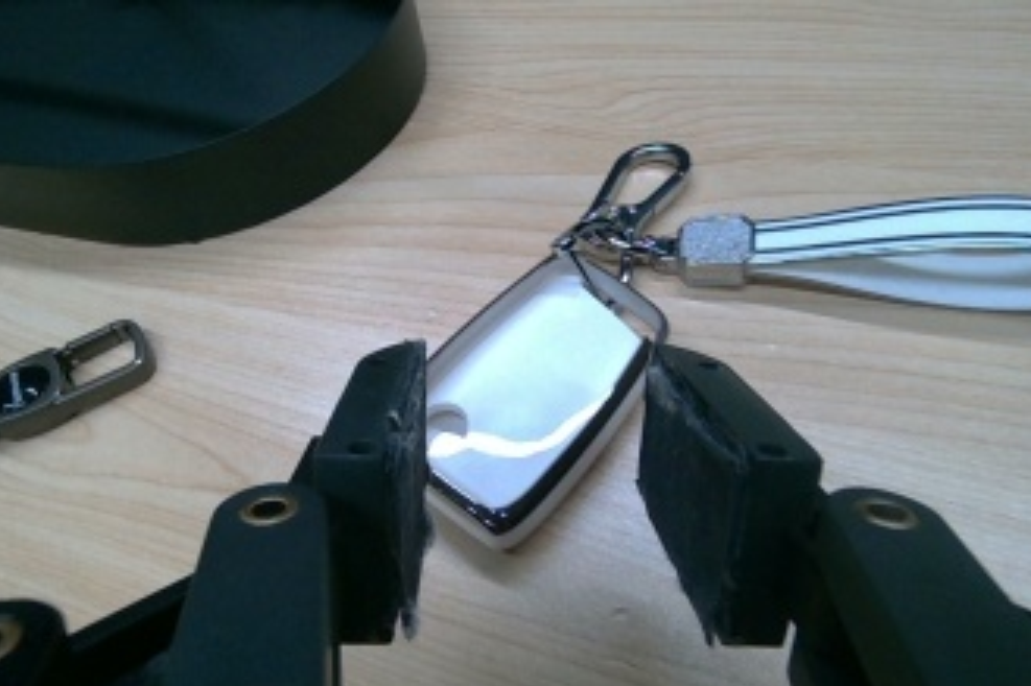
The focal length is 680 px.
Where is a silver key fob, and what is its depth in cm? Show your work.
Position in the image: (534, 374)
Opposite edges: (453, 339), (601, 450)
Span in pixels = √((601 − 453)² + (450 − 339)²) = 185 px
True span ≈ 4.1 cm
Depth = focal length × true span / span in pixels = 680 × 4.1 / 185 = 15.1 cm
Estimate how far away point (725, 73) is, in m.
0.220
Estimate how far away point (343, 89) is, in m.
0.193
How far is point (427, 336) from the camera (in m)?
0.174
